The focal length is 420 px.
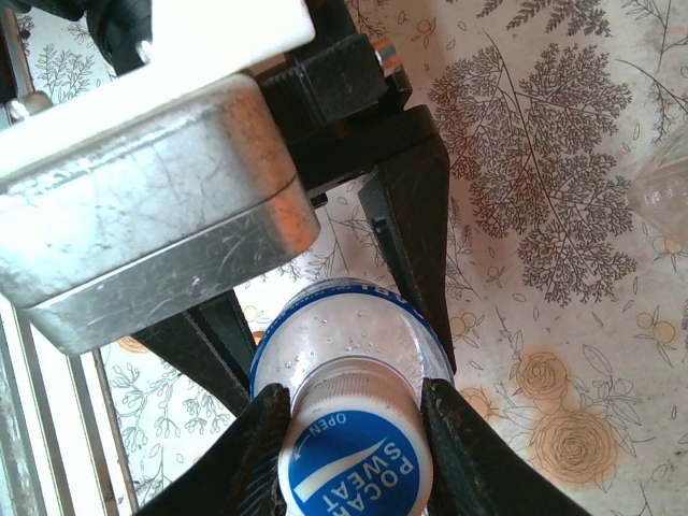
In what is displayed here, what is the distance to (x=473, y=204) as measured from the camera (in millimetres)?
236

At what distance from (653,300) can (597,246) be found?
0.132 feet

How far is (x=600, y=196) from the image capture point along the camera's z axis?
8.91 inches

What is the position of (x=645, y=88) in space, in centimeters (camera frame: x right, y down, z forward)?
(16.2, -9.4, 22.4)

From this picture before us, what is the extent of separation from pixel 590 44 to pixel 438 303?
19.7 cm

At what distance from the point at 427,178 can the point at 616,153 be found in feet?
0.55

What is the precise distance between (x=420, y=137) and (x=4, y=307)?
300 mm

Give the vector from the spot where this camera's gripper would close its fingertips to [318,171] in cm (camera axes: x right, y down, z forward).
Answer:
(-0.9, -5.7, 1.8)

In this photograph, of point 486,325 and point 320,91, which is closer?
point 320,91

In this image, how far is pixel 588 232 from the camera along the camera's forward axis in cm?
22.7

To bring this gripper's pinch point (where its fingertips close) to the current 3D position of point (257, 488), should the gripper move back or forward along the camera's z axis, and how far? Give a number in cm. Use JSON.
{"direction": "back", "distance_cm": 2.8}

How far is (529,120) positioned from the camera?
0.763ft

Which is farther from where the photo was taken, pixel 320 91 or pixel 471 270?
pixel 471 270

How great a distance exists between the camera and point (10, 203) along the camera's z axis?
0.06 metres

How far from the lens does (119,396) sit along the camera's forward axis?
26.4 cm

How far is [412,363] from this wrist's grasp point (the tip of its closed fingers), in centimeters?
2.1

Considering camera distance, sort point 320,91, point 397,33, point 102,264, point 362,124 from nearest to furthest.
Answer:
point 102,264, point 320,91, point 362,124, point 397,33

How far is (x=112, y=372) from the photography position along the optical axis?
0.27 m

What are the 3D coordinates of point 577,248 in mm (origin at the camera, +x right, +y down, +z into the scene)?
(127, -7, 227)

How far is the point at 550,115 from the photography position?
0.758 feet

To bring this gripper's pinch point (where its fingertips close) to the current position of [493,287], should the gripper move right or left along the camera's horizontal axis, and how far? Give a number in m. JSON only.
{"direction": "right", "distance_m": 0.081}

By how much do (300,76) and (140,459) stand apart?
26.7 centimetres

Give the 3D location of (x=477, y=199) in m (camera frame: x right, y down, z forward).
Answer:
(0.074, -0.035, 0.236)

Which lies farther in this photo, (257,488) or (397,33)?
(397,33)

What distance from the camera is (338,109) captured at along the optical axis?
0.299 feet

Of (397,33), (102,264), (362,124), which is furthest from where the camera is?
(397,33)

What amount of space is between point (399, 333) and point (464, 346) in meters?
0.14
